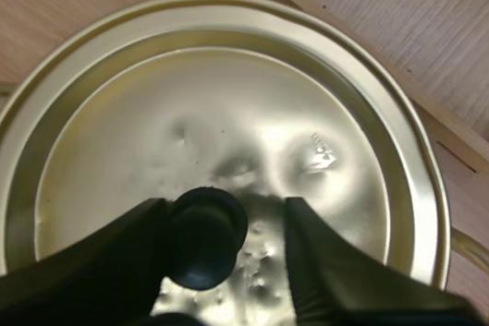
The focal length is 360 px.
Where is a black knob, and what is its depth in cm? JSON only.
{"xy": [204, 223], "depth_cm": 11.4}
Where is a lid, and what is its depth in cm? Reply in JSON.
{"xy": [240, 108], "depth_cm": 13.4}
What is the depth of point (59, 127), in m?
0.13
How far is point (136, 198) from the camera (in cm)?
13.2
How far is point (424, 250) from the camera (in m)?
0.13
